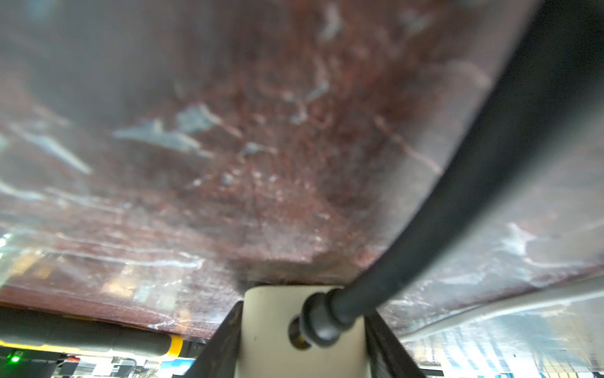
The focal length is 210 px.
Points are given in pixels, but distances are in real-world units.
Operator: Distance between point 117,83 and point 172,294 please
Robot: 99 mm
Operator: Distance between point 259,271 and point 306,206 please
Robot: 39 mm
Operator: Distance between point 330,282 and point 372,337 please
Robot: 23 mm
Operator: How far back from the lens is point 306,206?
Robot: 45 mm
